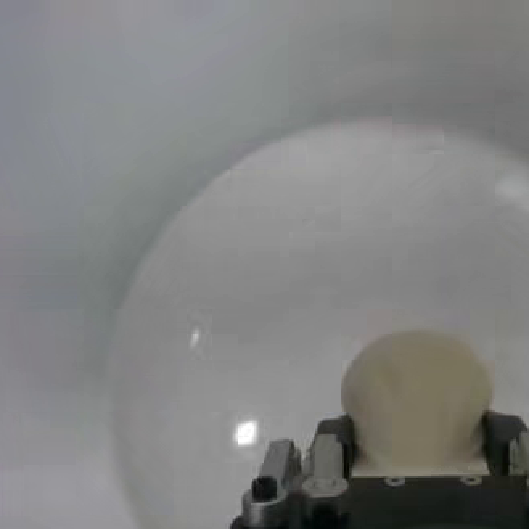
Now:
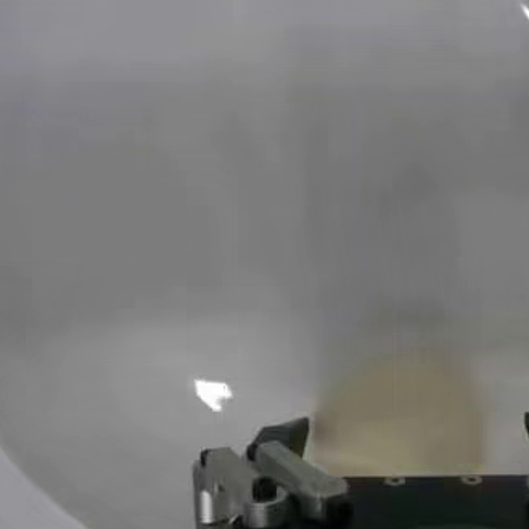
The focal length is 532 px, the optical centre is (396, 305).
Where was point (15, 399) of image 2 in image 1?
[154, 502]
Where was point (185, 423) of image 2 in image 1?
hidden
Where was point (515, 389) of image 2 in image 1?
hidden
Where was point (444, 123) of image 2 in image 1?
[478, 312]
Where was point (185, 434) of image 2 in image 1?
out of view
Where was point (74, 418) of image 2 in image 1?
[192, 518]
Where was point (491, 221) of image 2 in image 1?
[511, 385]
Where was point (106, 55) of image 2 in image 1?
[242, 266]
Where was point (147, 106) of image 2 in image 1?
[265, 299]
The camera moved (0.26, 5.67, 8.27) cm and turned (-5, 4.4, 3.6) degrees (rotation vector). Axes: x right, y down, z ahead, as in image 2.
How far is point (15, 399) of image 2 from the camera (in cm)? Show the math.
Same point in image 1: (154, 502)
Lens distortion: too large to triangulate
Estimated depth ~ 21.6 cm
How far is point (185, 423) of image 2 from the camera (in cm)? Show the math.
Same point in image 1: hidden, so can't triangulate
Estimated depth ~ 23.6 cm
